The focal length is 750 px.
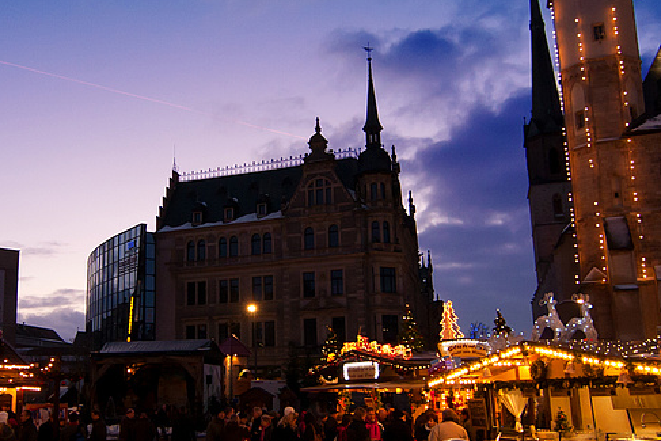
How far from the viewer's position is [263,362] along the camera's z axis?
52310 mm

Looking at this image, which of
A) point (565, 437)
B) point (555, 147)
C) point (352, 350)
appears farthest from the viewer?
point (555, 147)

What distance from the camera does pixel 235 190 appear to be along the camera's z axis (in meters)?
60.2

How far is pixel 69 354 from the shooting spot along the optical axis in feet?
174

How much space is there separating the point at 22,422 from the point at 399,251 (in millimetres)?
40094

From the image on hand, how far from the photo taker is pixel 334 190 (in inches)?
2148

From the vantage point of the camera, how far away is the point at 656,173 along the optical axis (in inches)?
1630

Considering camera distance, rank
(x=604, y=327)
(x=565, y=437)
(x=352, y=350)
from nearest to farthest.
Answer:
(x=565, y=437) < (x=352, y=350) < (x=604, y=327)

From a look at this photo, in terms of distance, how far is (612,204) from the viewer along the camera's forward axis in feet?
136

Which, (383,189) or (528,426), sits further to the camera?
(383,189)

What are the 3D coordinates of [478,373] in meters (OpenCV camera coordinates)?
(3.37, 3.58, 17.64)

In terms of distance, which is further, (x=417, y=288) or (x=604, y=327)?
(x=417, y=288)

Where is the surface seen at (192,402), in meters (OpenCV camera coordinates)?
(-7.63, 9.99, 40.02)

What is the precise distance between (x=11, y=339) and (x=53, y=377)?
3550cm

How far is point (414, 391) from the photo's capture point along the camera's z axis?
25.9 m

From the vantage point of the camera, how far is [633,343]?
14310mm

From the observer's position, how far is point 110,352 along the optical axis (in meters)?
38.2

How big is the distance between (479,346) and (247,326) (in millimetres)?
36885

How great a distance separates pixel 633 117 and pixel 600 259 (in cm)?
838

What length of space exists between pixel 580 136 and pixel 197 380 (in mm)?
24667

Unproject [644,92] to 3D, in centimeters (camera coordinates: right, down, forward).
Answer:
(1846, -750, 4726)

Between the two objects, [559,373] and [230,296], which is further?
[230,296]

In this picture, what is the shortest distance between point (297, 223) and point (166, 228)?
11.8m
